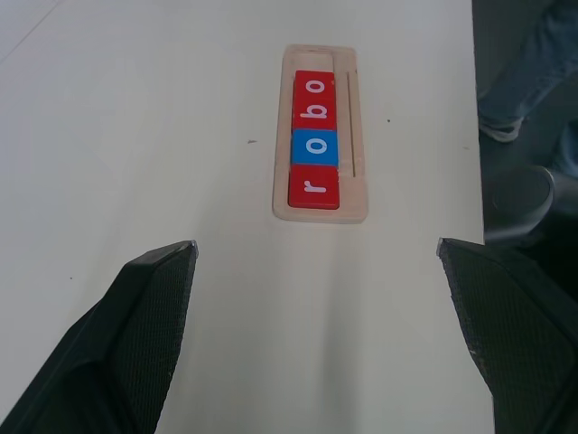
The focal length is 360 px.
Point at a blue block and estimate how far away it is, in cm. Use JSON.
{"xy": [313, 146], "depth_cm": 24.2}
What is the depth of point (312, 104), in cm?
26.1
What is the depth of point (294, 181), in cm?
22.8
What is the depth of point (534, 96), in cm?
94.6
